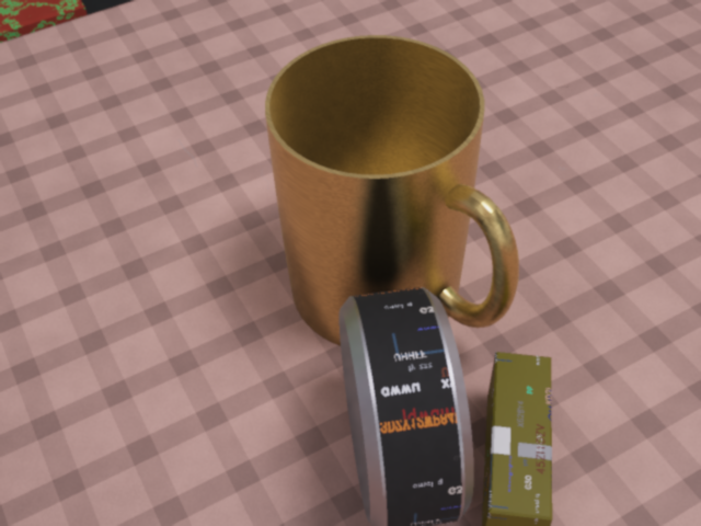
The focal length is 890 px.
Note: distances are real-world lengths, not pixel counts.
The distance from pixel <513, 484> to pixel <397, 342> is 7.1 centimeters.
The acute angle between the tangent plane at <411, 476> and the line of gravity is 29 degrees.
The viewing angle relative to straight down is 40 degrees.
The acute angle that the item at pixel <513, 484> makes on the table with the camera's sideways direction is 82 degrees.
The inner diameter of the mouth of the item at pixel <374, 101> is 7.9 centimeters.
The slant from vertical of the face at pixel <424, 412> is 58 degrees.
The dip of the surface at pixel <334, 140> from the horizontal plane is 89 degrees.
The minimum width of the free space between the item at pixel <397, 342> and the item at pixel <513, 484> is 0.7 centimeters.
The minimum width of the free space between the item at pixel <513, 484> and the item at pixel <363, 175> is 1.2 centimeters.
